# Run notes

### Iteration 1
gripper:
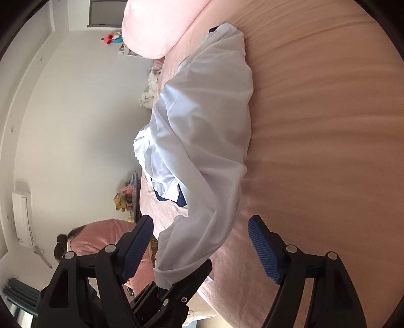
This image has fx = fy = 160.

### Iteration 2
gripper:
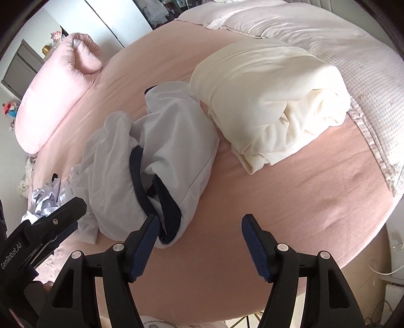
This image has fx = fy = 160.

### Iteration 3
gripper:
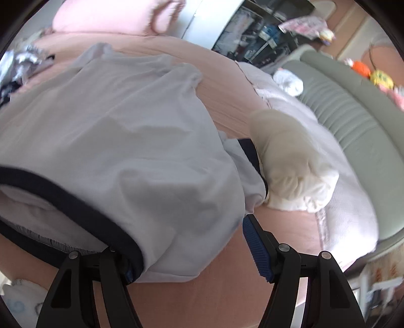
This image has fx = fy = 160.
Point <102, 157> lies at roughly 11.2 cm from the camera.
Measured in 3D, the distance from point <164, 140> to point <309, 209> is 23.8 cm.
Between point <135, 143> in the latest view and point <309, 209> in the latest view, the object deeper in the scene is point <309, 209> in the latest view.
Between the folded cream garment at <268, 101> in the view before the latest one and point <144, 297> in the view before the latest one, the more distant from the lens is point <144, 297> in the view before the latest one.
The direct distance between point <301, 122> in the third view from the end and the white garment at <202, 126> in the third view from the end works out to 9.4 cm.
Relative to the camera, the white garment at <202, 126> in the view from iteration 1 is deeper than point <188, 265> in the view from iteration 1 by 2.4 cm.
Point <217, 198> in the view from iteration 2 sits 16.1 cm from the camera.
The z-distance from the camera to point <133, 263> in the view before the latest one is 6.5 cm.
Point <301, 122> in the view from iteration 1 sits 10.9 cm from the camera.
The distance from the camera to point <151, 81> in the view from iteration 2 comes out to 32.0 cm.
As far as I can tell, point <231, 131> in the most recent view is 27.0 cm from the camera.
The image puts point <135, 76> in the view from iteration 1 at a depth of 168.7 cm.
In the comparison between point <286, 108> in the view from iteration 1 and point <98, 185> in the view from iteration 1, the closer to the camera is point <286, 108> in the view from iteration 1.
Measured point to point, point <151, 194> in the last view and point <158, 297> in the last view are 8.5 cm apart.
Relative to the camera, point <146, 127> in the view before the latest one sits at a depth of 19.4 cm.
